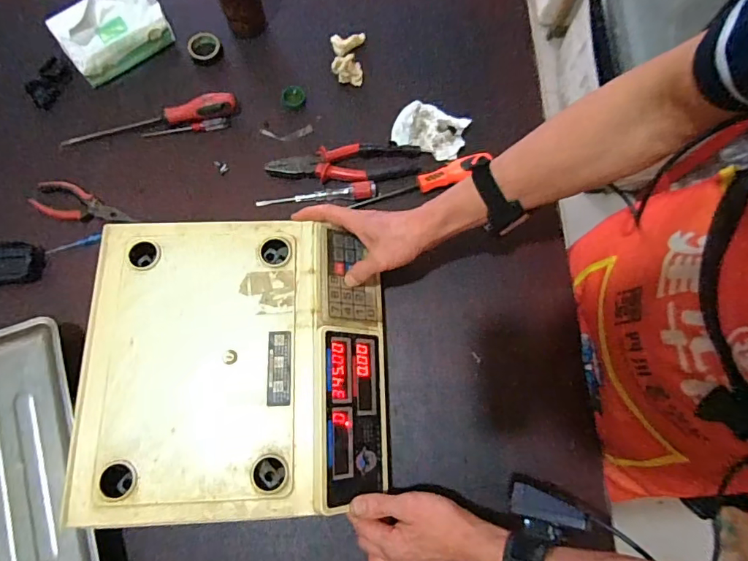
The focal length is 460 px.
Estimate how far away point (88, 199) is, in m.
0.612
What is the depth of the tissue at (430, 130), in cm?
65.8
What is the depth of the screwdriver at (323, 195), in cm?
63.3
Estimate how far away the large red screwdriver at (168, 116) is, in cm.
65.0
